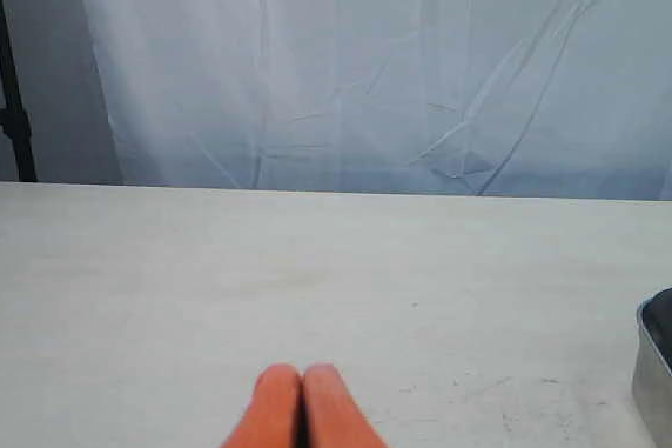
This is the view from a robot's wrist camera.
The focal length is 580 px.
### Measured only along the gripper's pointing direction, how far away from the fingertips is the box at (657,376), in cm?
18.8 cm.

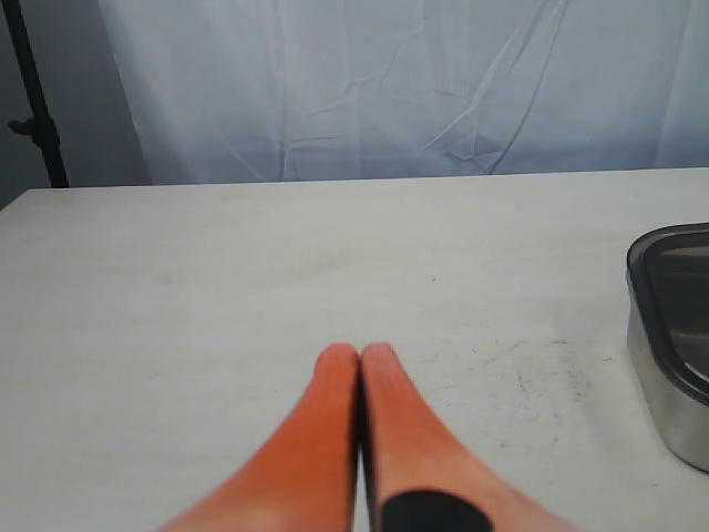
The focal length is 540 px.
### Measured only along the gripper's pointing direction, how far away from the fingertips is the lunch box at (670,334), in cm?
17.8 cm.

